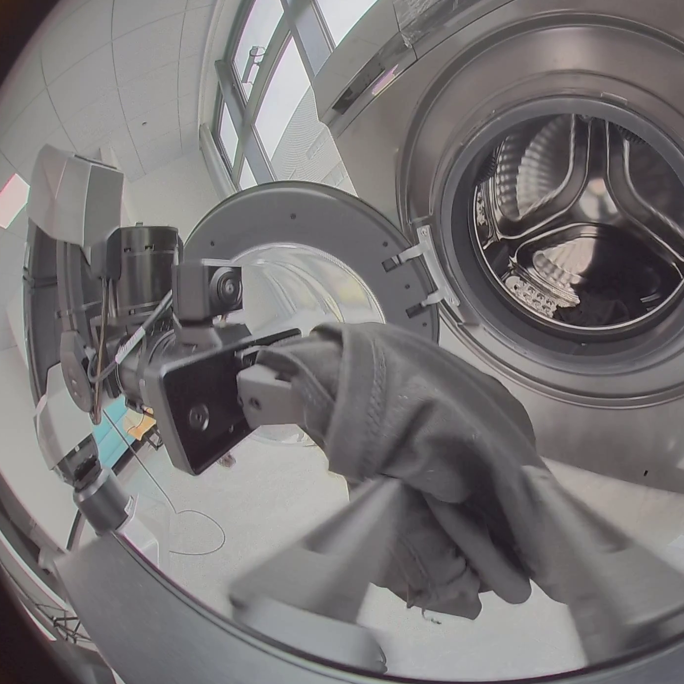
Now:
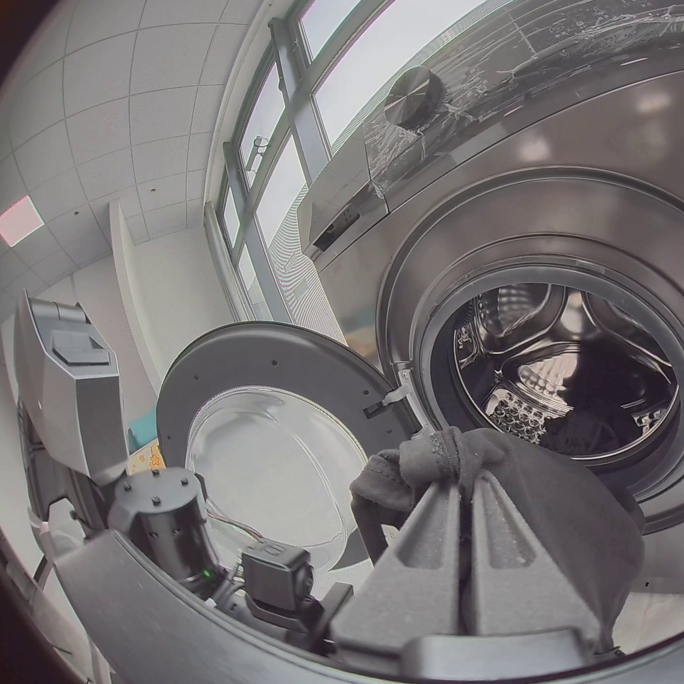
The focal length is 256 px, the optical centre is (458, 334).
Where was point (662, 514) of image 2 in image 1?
[672, 385]
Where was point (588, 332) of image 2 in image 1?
[607, 218]
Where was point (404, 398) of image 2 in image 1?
[421, 256]
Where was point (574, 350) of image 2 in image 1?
[592, 233]
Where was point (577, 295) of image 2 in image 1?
[599, 179]
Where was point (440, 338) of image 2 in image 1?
[462, 190]
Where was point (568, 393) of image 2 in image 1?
[582, 285]
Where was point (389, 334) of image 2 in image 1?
[408, 191]
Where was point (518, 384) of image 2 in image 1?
[531, 271]
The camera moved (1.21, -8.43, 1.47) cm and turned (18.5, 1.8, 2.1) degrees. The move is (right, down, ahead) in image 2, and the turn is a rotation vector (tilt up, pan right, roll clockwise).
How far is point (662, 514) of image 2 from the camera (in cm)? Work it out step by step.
In image 1: (672, 385)
Lens distortion: too large to triangulate
Depth by eye ≈ 21.4 cm
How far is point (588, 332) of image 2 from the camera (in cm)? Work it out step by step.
In image 1: (607, 218)
Lens distortion: too large to triangulate
Depth by eye ≈ 47.4 cm
